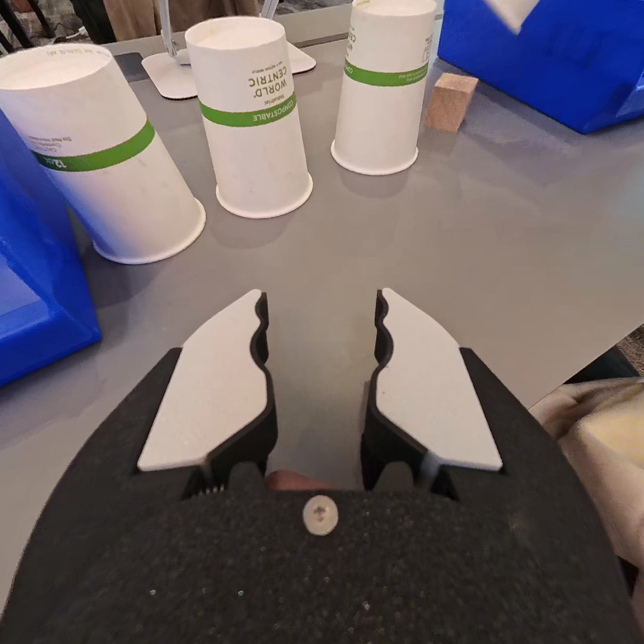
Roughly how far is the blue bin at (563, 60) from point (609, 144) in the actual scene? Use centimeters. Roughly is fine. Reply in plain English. Around 10 cm.
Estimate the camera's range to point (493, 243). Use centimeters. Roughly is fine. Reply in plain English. 23 cm, roughly.
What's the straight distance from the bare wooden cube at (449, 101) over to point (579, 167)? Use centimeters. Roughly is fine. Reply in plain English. About 15 cm.
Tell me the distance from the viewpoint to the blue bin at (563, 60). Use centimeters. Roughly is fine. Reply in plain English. I'd say 30 cm.
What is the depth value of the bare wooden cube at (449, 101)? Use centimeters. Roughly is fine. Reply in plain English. I'd say 30 cm.
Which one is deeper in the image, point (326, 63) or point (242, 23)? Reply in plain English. Point (326, 63), it's more distant.
